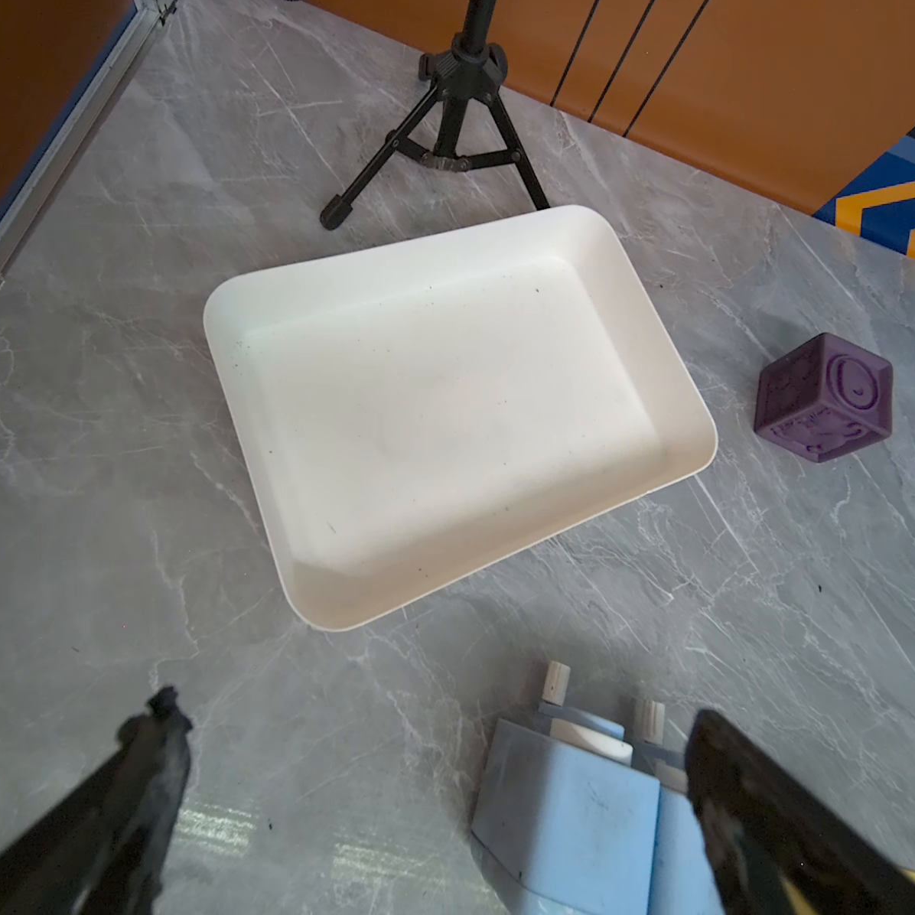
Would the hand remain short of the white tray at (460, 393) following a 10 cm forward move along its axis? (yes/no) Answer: Yes
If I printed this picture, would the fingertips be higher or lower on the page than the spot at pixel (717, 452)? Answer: Lower
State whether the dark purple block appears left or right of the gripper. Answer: Right
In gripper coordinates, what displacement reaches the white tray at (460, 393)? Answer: Right by 1.1 cm, down by 3.3 cm and forward by 25.3 cm
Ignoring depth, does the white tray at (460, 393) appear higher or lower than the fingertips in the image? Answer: Higher
